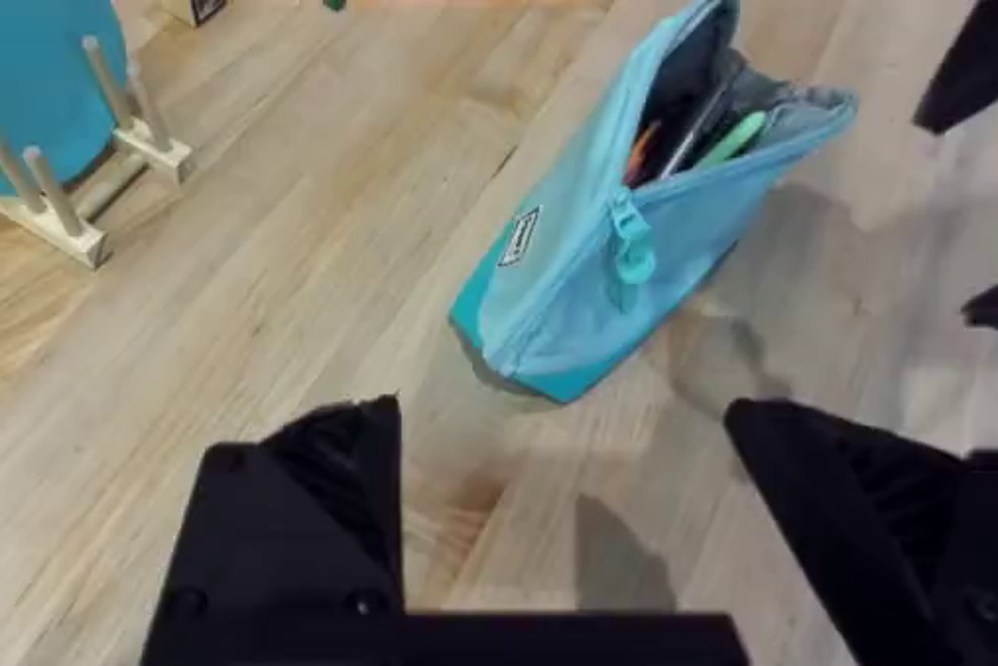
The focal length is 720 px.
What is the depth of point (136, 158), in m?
0.394
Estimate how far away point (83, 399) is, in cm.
34.0
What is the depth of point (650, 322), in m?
0.350
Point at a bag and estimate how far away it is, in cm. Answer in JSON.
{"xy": [603, 253], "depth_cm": 29.6}
